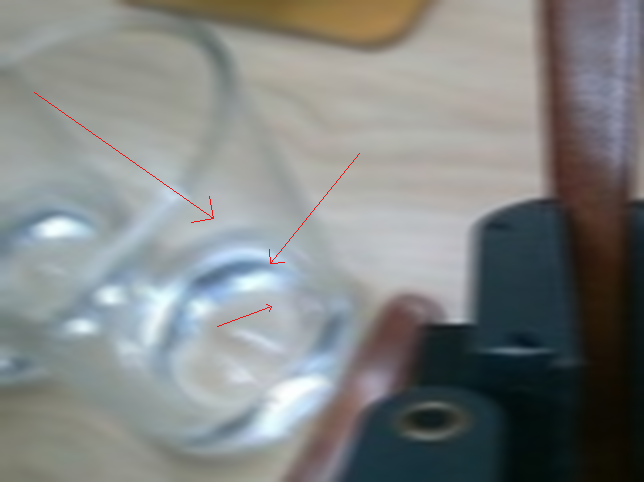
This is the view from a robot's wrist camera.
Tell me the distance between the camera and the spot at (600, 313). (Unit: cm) 8.9
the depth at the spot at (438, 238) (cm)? 24.6
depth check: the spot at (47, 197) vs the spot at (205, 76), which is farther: spot at (47, 197)
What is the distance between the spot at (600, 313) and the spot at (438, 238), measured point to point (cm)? 15.8
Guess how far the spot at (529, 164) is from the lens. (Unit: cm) 24.9
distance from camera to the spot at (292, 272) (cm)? 22.5
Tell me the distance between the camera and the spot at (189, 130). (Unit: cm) 24.0
